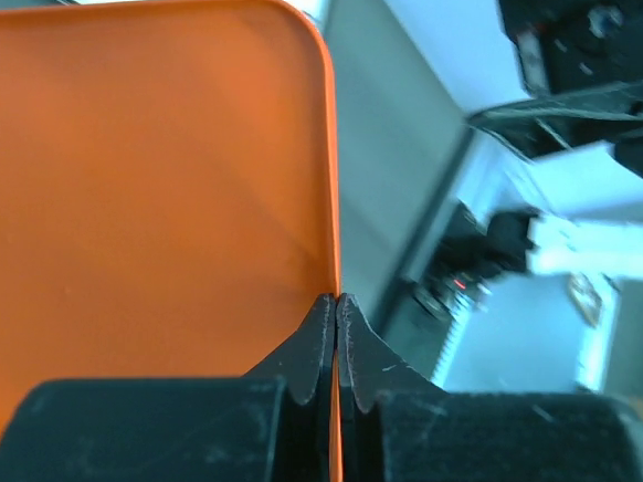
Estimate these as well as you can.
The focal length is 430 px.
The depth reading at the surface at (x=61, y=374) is 176 mm.
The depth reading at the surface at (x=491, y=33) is 686 mm.
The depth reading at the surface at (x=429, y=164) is 687 mm.
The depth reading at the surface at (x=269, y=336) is 158 mm.
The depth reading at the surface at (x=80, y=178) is 150 mm.
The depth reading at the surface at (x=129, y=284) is 162 mm.
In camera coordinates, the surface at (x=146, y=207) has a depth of 151 mm.
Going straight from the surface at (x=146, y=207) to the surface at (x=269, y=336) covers 63 mm.
